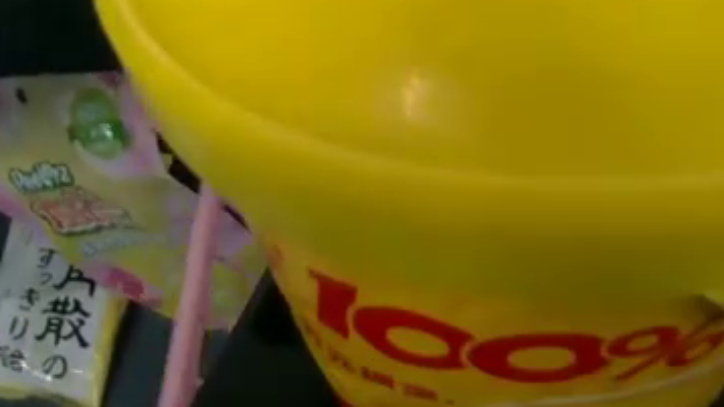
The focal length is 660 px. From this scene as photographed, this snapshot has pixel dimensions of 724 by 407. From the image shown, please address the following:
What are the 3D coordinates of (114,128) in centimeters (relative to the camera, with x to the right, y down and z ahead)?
(-11.3, -3.5, 32.3)

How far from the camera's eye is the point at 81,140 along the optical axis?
33.9 cm

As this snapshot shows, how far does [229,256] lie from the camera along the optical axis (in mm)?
392

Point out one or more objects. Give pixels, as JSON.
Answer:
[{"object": "yellow lid", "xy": [561, 112]}]

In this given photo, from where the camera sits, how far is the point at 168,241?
0.38m

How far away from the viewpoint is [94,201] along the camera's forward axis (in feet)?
1.21

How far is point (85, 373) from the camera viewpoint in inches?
19.48

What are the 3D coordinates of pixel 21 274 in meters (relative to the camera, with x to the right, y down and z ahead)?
(-0.254, 0.053, 0.540)

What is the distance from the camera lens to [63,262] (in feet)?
1.74

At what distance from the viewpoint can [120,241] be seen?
0.40 m

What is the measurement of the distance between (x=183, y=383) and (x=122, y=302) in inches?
12.79

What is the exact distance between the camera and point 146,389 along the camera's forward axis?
1.581ft
